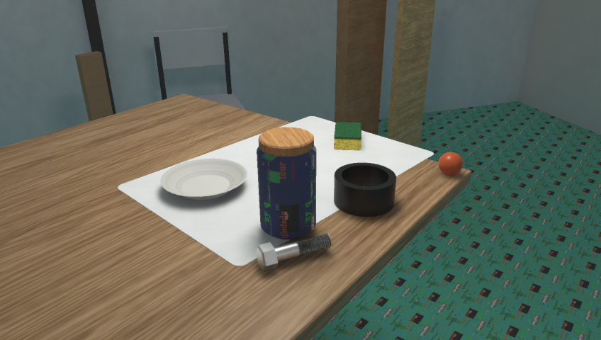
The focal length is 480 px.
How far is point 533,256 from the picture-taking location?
7.027 feet

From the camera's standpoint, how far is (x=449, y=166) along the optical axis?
85.4 centimetres

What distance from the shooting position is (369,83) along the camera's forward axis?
7.925 feet

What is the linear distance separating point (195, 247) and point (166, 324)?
15.1cm

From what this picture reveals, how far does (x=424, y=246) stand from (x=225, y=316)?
179.8 cm

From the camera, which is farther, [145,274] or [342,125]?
[342,125]

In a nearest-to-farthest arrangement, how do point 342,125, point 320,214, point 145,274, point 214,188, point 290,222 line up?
point 145,274 → point 290,222 → point 320,214 → point 214,188 → point 342,125

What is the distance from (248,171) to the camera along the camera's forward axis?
35.35 inches

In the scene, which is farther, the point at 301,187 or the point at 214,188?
the point at 214,188

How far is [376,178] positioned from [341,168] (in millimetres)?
65

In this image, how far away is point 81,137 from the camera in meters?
1.062

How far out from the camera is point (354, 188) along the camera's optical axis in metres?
0.731

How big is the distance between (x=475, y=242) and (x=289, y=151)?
185.3cm

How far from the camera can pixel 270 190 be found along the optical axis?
656 mm

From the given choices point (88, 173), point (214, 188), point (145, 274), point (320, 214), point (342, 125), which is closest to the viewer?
point (145, 274)

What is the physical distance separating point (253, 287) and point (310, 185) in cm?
16.0

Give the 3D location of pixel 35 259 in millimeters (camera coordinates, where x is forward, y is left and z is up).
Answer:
(655, 365, -123)

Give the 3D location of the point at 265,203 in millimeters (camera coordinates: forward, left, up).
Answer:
(674, 50, -48)

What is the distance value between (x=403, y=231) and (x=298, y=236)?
15.9 centimetres

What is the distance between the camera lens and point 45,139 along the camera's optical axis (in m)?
1.052

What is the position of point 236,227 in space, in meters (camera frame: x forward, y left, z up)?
(0.722, 0.097, -0.087)

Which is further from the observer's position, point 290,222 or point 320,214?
point 320,214

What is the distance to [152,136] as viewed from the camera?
3.498ft
